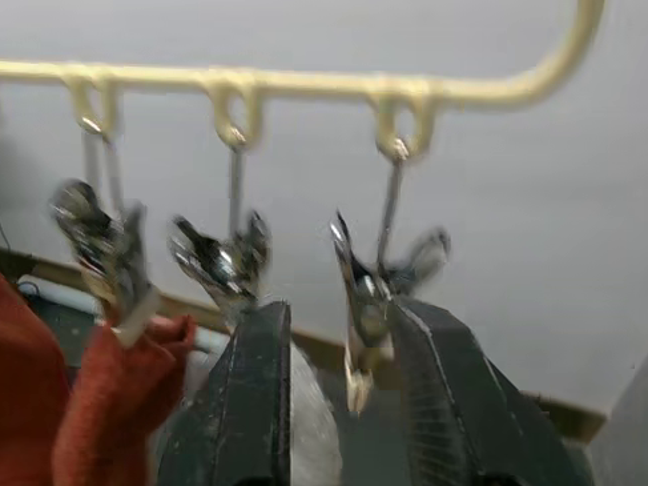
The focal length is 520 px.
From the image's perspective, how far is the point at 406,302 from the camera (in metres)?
0.097

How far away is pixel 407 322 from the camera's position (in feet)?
0.294

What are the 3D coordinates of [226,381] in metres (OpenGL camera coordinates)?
(-0.014, -0.020, -0.072)

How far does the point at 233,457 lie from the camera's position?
0.062 m

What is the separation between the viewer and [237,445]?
0.207 ft

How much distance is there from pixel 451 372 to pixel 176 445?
1.52 inches

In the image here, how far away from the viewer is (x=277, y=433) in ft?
0.216

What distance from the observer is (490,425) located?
0.215 ft

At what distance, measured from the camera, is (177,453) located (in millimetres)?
63

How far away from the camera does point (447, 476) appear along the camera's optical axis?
6.6 cm

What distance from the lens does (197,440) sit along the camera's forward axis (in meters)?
0.065

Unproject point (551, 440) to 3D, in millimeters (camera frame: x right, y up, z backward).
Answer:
(29, -25, -66)

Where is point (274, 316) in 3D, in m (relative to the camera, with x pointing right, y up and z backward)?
(-0.009, -0.013, -0.090)
